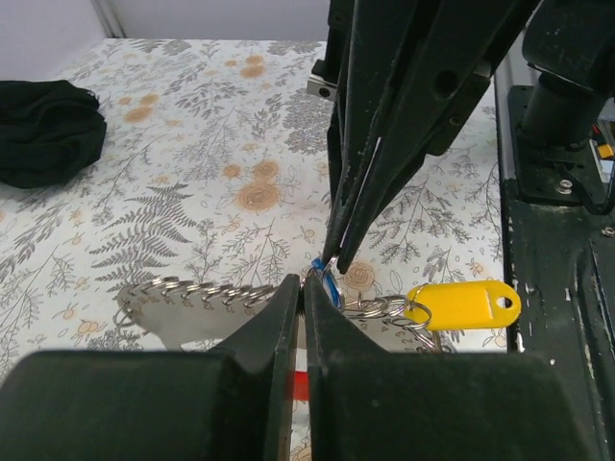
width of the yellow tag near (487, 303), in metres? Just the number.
0.020
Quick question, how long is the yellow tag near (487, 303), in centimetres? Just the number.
3.7
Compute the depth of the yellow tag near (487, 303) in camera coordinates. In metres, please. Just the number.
0.157
